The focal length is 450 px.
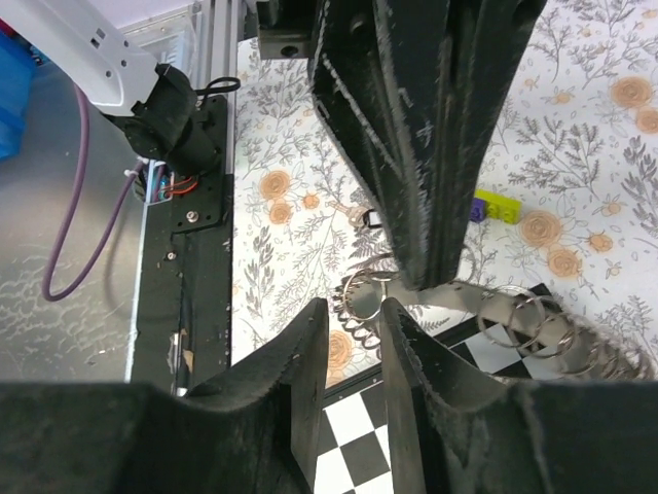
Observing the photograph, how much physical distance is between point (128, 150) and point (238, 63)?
0.201 metres

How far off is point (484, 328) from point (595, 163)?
0.211 m

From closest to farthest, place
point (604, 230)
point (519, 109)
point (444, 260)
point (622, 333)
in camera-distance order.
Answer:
1. point (444, 260)
2. point (622, 333)
3. point (604, 230)
4. point (519, 109)

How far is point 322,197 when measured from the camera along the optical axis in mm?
519

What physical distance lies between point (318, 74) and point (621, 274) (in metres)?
0.370

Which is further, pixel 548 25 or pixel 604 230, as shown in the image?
pixel 548 25

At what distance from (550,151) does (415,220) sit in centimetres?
39.3

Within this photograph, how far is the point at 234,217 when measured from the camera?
1.798ft

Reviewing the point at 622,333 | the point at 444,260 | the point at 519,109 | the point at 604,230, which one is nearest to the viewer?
the point at 444,260

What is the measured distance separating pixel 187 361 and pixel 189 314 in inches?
2.10

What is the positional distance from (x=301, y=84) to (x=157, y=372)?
39.6cm

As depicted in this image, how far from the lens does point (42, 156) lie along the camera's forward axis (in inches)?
27.78

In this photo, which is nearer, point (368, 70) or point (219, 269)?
point (368, 70)

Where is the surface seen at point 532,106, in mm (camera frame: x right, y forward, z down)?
(224, 477, -155)

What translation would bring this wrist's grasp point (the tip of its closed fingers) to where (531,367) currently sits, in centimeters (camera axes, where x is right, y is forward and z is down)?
(16.3, 21.7, 8.3)

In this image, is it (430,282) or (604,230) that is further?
(604,230)

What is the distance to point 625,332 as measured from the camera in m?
0.369

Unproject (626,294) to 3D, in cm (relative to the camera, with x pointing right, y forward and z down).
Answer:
(26.7, 38.0, 4.3)

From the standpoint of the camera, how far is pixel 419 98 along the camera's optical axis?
0.364 ft

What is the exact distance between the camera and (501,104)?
0.382 feet

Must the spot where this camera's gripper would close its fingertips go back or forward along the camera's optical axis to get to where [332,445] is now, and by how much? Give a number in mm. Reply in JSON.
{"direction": "forward", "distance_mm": 247}

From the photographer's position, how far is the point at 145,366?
1.663 ft

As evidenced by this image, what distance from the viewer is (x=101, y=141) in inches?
26.60

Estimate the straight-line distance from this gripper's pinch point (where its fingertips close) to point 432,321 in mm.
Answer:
297

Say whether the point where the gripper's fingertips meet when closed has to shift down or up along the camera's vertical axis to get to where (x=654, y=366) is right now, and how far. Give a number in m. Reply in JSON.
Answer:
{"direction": "down", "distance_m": 0.081}

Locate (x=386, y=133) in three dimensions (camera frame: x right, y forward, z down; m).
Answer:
(0.017, 0.134, -0.034)

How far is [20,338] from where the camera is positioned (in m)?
0.585
